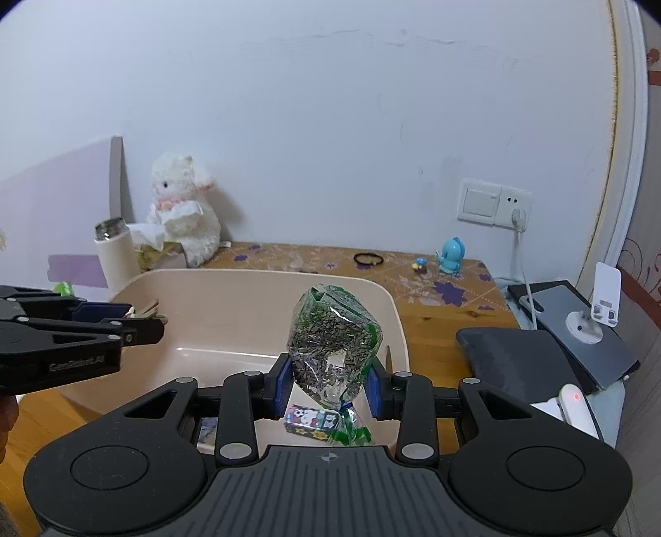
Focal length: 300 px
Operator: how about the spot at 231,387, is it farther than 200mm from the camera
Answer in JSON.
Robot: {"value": false}
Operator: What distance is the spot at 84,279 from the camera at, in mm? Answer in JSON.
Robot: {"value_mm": 671}
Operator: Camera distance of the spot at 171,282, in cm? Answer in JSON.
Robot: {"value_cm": 33.8}
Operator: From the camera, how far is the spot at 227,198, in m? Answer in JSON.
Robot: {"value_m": 0.643}
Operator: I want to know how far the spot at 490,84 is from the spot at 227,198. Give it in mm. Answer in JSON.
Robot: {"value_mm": 612}
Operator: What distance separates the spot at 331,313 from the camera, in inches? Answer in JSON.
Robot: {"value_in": 5.1}
